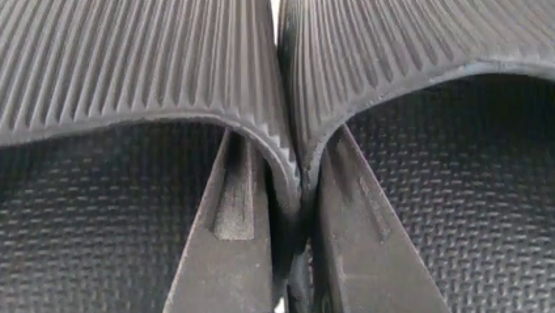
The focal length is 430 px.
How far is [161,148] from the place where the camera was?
0.386ft

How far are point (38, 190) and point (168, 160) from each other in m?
0.03

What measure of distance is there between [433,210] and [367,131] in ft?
0.09

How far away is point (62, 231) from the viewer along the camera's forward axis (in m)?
0.11

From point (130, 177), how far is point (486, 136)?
0.332ft

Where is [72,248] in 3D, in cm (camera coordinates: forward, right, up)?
(10.6, -5.2, -2.3)

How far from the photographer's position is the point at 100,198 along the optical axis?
111 millimetres

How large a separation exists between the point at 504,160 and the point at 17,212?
5.19 inches

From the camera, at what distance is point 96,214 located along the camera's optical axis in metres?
0.11

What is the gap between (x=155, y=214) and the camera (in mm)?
111

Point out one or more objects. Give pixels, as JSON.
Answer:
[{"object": "black slippers", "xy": [164, 41]}]

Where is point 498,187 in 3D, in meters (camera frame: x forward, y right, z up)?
(0.121, 0.060, -0.008)

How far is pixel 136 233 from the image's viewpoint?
4.28 inches

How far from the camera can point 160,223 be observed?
0.11 meters

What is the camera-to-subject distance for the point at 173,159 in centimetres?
11.8
